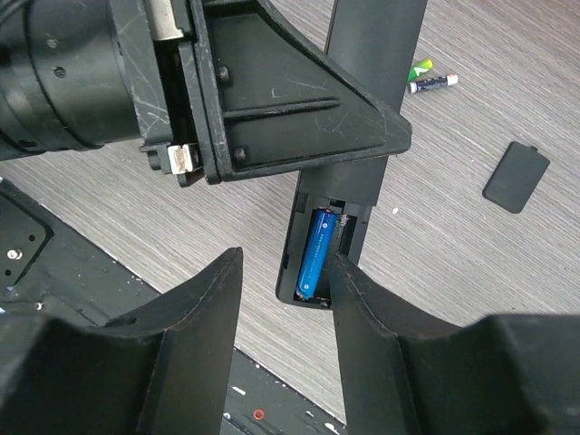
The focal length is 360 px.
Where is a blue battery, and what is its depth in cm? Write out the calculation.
Location: (319, 240)
Edge pixels: (302, 297), (328, 210)
Size in the image = √((328 - 302)² + (297 - 210)²) = 91 px
True size ≈ 4.4 cm
Depth = focal length × true size / size in the image = 360 × 4.4 / 91 = 17.4 cm
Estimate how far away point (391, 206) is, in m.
0.323
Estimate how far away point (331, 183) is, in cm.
15.8
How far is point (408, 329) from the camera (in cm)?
7.1
